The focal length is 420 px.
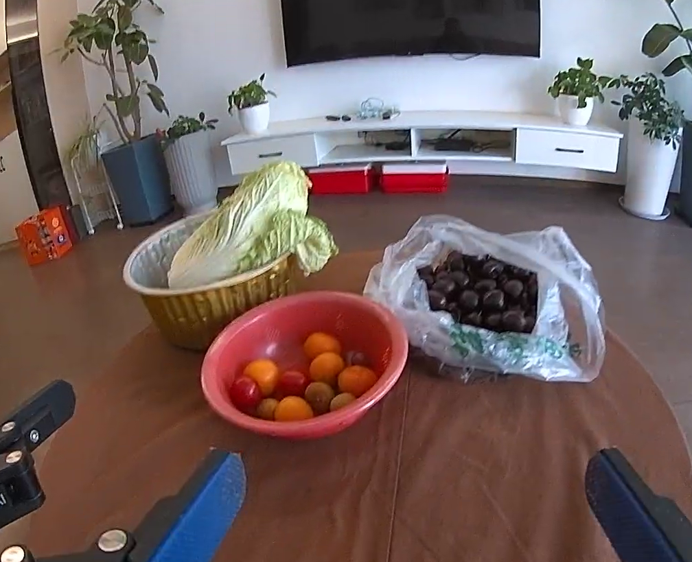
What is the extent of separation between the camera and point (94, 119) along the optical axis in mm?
2352

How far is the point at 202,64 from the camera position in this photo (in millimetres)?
2183

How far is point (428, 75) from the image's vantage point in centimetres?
203.5

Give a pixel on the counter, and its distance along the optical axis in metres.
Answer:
[481, 543], 0.248 metres

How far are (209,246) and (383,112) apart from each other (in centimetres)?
190.0

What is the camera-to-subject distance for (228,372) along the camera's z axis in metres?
0.402

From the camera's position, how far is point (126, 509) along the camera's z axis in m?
0.308

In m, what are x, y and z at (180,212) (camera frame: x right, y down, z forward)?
(-1.068, -0.456, 2.547)

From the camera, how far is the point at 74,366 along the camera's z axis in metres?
1.379

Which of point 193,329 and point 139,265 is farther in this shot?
point 139,265

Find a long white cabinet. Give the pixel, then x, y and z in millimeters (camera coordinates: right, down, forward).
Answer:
(423, 141), at (397, -760, 2163)

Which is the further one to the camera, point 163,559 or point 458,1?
point 458,1

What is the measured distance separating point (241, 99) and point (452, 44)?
3.659 feet

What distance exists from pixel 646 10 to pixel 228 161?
2512 mm

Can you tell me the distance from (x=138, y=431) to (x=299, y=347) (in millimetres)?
206

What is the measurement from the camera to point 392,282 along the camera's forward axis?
1.478ft

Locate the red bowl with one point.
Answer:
(248,337)

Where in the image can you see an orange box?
[44, 236]

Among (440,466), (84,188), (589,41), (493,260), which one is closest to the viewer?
(440,466)

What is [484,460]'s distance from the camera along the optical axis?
1.022 feet

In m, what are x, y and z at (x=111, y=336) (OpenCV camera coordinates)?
(-0.959, 0.191, 1.508)
